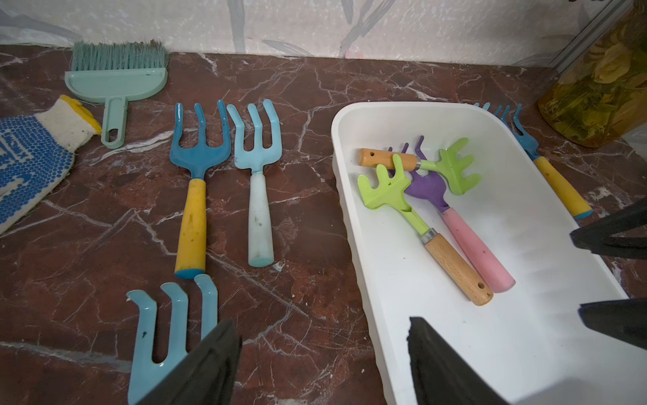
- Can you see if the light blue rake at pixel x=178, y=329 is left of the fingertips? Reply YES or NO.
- YES
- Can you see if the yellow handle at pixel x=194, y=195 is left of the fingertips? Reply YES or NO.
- YES
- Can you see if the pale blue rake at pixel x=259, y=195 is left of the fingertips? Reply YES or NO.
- YES
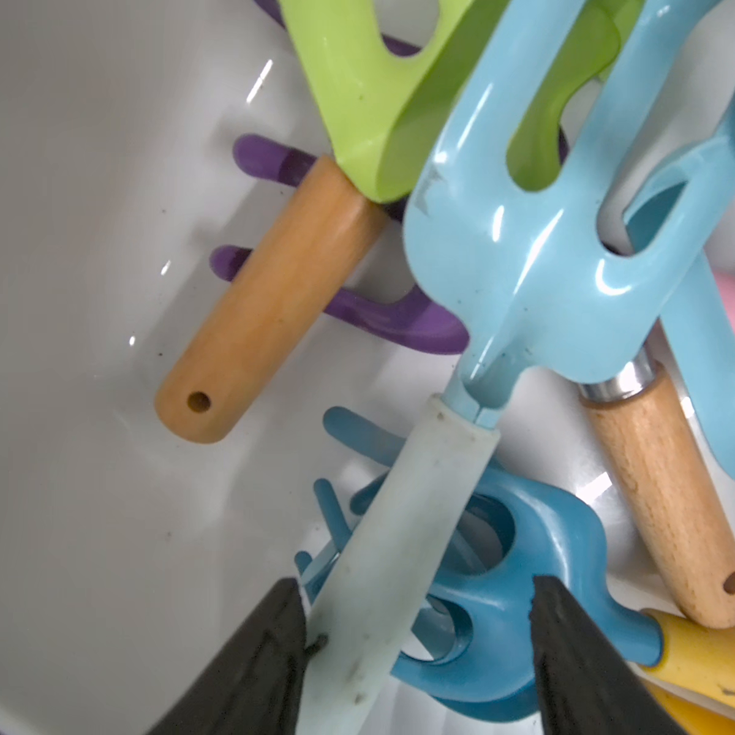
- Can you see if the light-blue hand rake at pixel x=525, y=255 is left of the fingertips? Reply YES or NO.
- NO
